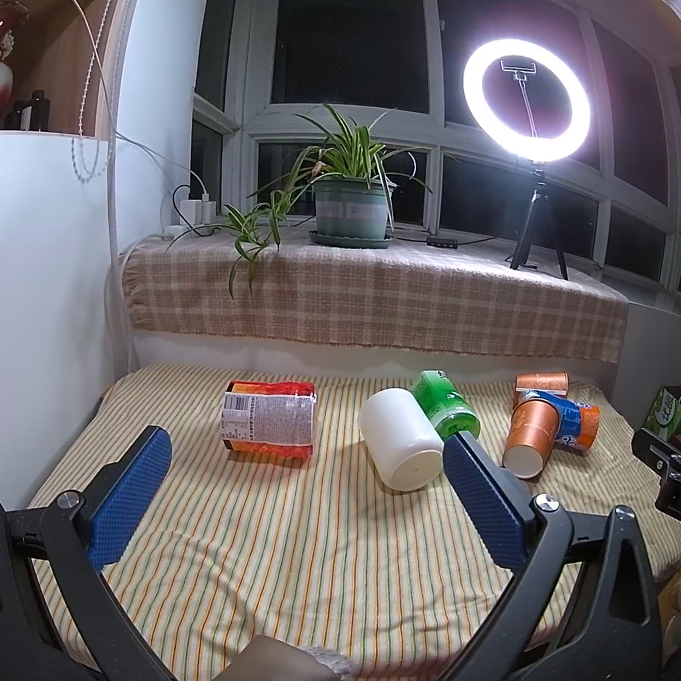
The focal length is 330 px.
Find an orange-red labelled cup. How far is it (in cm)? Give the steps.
Pixel: (269, 425)
Opposite edges: (221, 416), (314, 422)
Size in pixels = √((314 - 221)² + (422 - 416)²) = 93 px
True size ≈ 9.7 cm
Distance = focal length · true size / size in pixels = 330 · 9.7 / 93 = 34.4 cm
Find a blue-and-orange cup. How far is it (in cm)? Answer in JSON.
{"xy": [572, 422], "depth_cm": 32.0}
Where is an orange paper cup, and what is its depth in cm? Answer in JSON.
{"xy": [531, 433], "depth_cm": 31.5}
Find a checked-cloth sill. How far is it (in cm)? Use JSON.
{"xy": [372, 304], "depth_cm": 46.4}
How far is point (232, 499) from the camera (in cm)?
29.7
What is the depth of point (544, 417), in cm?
32.7
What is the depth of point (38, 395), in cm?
32.9
